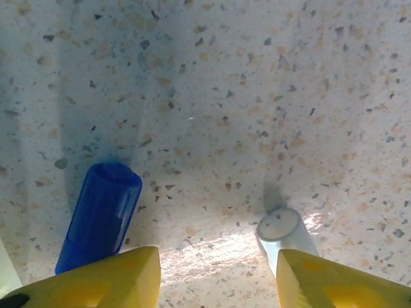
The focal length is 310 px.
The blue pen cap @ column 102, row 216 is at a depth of 3in.
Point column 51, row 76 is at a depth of 3in.
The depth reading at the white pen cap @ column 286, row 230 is 4in.
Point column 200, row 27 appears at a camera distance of 3in.
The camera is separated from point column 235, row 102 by 4in.
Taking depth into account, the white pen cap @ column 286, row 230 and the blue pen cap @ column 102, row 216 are 2in apart.
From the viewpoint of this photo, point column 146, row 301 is 3in away.
